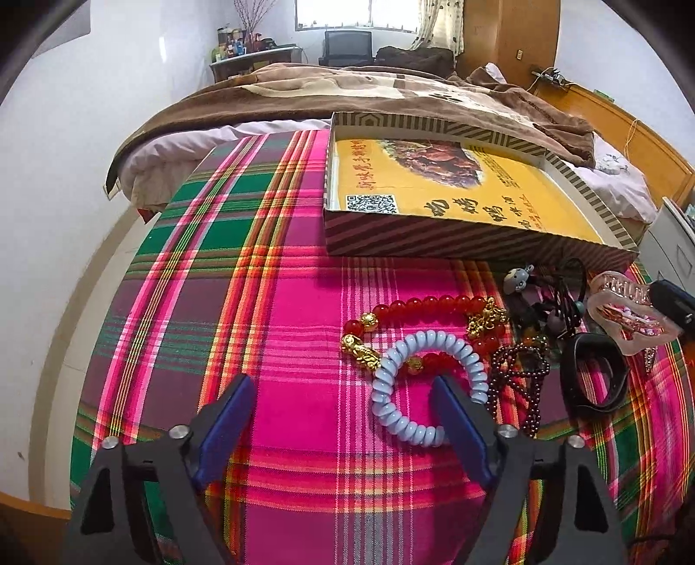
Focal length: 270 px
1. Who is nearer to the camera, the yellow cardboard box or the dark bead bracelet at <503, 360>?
dark bead bracelet
